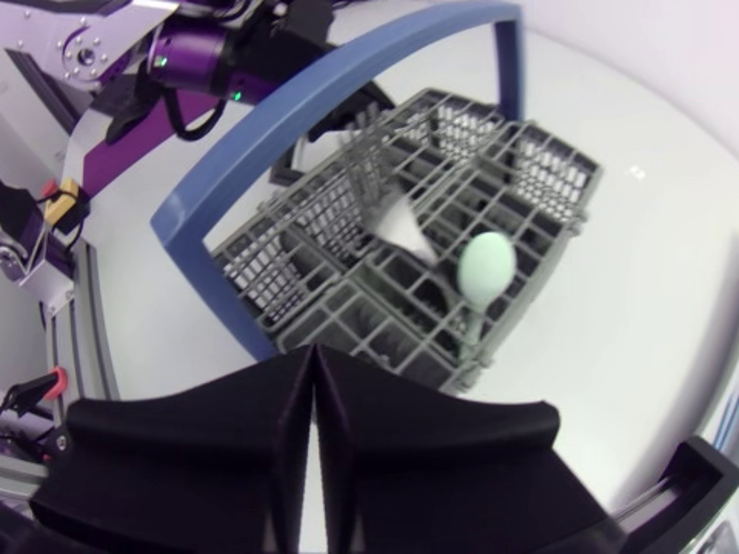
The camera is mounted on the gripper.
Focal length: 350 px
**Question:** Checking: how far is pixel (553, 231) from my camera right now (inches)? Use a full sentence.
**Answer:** The camera is separated from pixel (553, 231) by 6 inches.

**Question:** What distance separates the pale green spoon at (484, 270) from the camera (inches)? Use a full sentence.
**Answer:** In camera coordinates, the pale green spoon at (484, 270) has a depth of 5 inches.

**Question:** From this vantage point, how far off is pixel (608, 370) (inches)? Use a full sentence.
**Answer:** The distance between the lens and pixel (608, 370) is 9 inches.

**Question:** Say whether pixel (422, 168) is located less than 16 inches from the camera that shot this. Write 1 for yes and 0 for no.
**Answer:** 1

